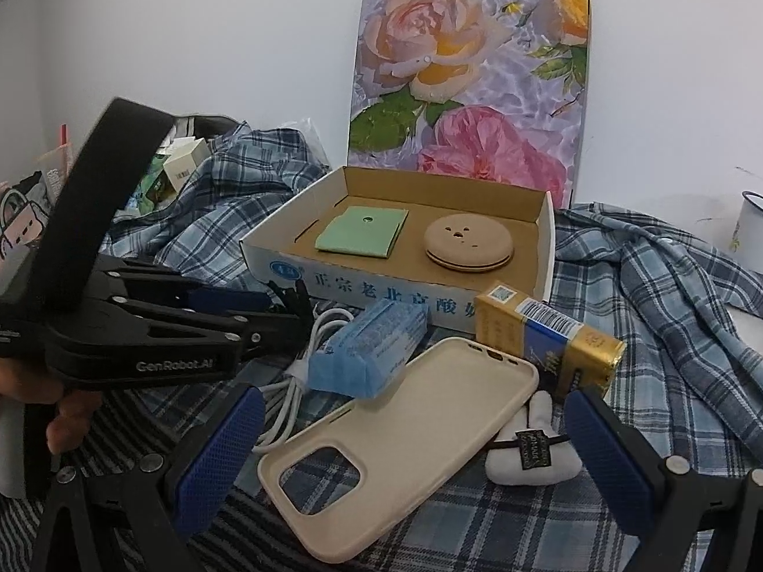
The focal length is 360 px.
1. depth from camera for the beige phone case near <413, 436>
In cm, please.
Roughly 16.2 cm from the viewpoint.
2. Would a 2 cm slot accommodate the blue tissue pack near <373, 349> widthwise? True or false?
False
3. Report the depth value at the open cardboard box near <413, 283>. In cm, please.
I'd estimate 23.0 cm.
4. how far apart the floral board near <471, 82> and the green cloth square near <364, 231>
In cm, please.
Around 21.8 cm, point to point.
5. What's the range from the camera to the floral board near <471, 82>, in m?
Close to 0.363 m.
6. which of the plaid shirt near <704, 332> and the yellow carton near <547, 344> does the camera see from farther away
The more distant is the plaid shirt.
